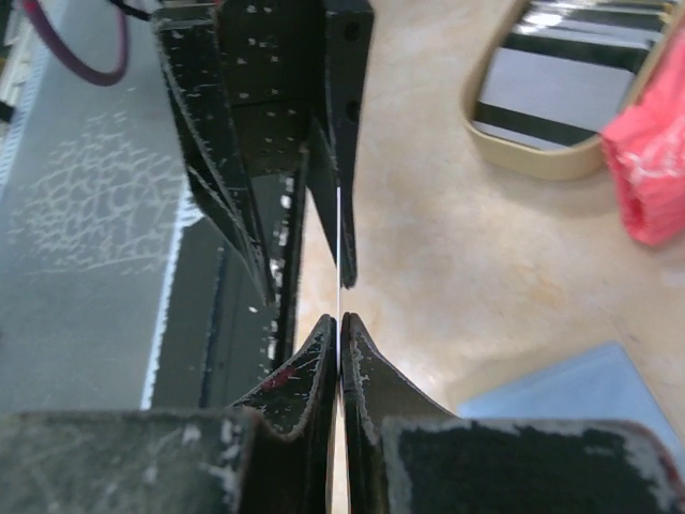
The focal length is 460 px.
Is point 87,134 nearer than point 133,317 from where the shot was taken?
No

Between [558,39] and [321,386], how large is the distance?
29.8cm

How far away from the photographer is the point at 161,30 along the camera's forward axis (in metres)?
0.16

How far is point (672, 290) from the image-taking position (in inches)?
9.71

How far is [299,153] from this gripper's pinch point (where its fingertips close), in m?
0.13

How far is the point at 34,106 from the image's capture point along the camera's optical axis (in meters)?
0.67

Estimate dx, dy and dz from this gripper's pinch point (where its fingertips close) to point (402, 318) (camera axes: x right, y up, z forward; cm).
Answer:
(4.2, -2.0, 16.6)

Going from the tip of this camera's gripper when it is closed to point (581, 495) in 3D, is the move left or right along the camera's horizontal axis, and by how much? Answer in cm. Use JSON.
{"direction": "right", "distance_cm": 1.6}

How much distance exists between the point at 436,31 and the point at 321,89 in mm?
232

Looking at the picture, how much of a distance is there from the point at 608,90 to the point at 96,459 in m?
0.30

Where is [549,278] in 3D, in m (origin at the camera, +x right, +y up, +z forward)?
(0.127, -0.013, 0.279)

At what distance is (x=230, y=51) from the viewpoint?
193mm

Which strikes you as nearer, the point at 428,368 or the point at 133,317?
the point at 428,368

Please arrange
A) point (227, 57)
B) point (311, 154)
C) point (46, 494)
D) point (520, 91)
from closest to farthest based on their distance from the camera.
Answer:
point (46, 494)
point (227, 57)
point (311, 154)
point (520, 91)

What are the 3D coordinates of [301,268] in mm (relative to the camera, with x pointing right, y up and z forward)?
(-32, -9, 368)

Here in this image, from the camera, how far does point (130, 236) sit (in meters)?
0.47

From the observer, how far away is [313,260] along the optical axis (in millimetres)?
365

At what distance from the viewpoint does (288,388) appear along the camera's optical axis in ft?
0.28

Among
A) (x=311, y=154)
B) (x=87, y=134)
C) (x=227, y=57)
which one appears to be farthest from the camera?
(x=87, y=134)

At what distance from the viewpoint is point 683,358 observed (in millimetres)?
234

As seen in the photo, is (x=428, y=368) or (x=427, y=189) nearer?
(x=428, y=368)

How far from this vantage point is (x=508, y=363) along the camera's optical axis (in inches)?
10.78

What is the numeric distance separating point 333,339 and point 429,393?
0.19m

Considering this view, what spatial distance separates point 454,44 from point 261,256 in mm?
272

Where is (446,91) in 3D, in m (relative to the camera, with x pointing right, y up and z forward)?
(0.082, 0.129, 0.361)

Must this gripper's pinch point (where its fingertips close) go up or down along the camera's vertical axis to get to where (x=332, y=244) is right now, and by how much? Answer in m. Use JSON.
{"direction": "up", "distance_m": 0.027}

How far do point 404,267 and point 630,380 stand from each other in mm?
152
